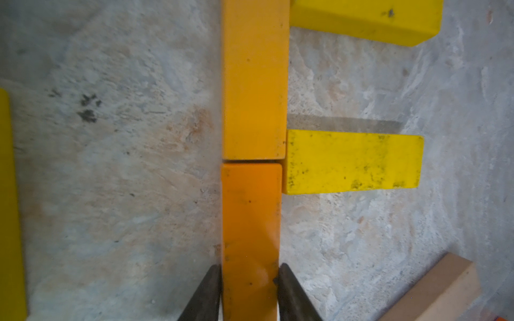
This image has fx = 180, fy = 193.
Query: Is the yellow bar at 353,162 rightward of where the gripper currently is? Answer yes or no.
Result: Yes
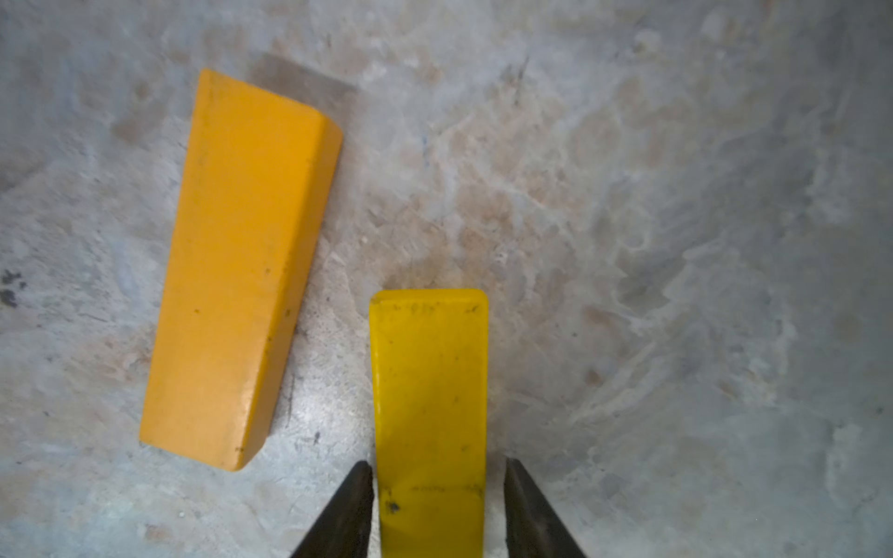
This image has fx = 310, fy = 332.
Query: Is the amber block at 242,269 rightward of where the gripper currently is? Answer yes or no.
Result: No
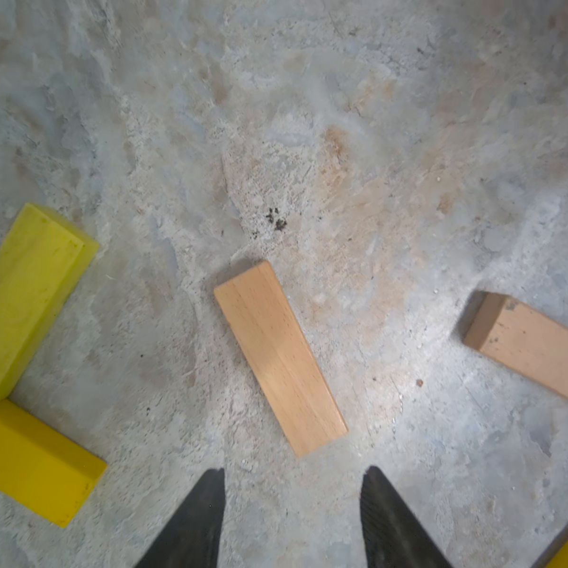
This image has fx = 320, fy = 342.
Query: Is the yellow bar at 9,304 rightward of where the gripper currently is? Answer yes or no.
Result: No
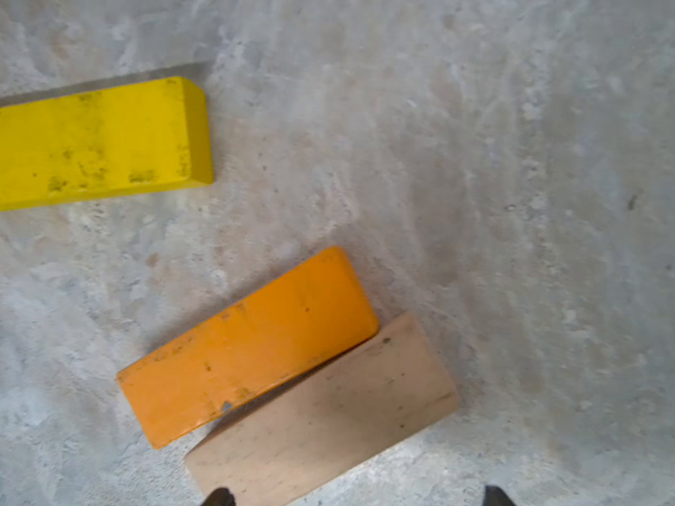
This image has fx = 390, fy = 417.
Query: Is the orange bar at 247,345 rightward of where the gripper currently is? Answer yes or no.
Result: No
